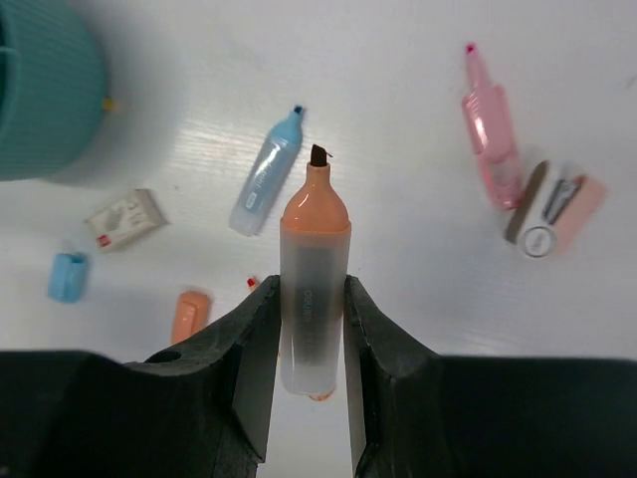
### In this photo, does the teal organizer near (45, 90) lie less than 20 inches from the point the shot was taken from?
Yep

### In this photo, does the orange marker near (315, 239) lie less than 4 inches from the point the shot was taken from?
Nope

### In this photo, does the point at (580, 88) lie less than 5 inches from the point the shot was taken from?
Nope

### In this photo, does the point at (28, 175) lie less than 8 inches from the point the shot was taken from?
Nope

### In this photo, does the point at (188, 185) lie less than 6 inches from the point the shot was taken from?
Nope

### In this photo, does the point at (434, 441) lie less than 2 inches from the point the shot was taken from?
Yep

